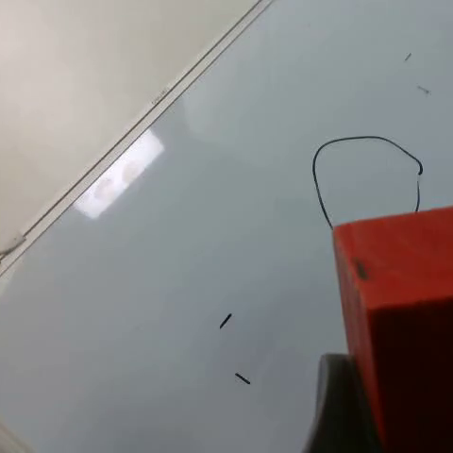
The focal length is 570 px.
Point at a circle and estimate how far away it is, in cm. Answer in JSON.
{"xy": [364, 180], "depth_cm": 48.1}
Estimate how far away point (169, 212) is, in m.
0.479
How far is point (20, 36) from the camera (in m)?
0.581
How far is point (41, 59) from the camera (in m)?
0.566
